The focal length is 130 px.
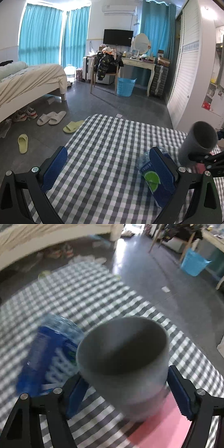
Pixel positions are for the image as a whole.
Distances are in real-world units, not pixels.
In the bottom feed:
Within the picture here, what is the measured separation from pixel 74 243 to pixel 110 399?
6.220 feet

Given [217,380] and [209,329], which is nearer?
[217,380]

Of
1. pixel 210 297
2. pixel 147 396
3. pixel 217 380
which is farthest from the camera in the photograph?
pixel 210 297

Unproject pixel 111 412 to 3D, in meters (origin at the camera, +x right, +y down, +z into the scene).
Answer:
(-0.004, 0.108, 0.156)

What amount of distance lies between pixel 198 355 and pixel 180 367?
5.7 cm

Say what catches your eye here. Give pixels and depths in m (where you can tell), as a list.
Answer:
- bottle (48,359): 0.119 m
- grey cup (124,365)
- pink mat (160,430): 0.104 m

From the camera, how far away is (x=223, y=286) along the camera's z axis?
4.056 feet

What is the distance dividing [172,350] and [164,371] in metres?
0.140

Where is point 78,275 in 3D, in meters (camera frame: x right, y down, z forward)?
(-0.084, -0.142, 0.271)

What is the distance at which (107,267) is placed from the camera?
1.126m

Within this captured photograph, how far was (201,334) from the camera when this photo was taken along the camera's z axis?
900mm

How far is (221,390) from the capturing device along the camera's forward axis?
0.558 feet

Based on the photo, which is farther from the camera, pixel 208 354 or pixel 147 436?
pixel 208 354

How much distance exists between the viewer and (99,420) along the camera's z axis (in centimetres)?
14.9

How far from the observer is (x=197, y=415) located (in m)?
0.047

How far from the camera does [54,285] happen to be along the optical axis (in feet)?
0.819

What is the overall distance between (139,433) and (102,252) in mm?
1621

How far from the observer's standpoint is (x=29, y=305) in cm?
22.1
